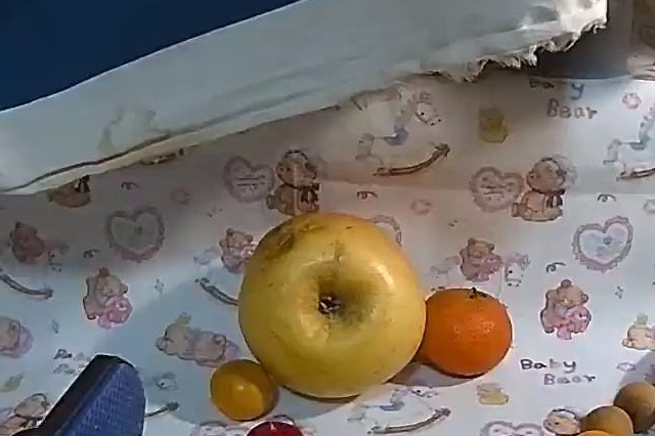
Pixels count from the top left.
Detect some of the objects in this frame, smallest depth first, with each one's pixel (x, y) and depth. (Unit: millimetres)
1. yellow cherry tomato: [241, 390], 265 mm
2. yellow apple: [331, 305], 269 mm

